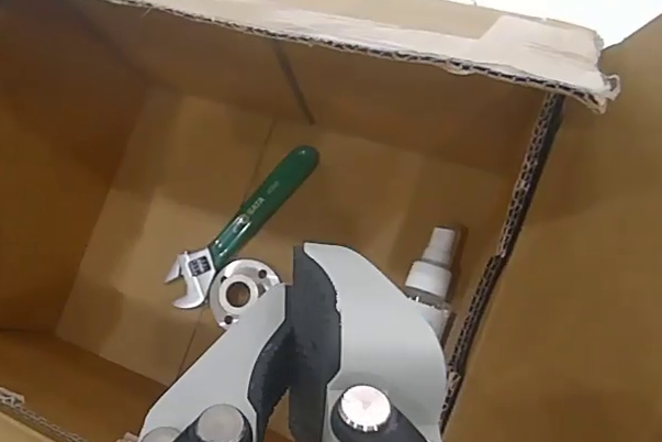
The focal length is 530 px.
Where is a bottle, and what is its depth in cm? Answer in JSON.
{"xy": [428, 282], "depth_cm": 32.4}
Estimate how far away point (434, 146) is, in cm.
34.7
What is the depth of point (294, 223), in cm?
39.0
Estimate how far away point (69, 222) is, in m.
0.398
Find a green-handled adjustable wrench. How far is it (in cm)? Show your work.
Pixel: (199, 269)
Endpoints: (186, 285), (301, 146)
Size in pixels = √((301 - 186)² + (285 - 146)²) = 180 px
Real size ≈ 13.3 cm
Distance = focal length · real size / size in pixels = 530 · 13.3 / 180 = 39.2 cm
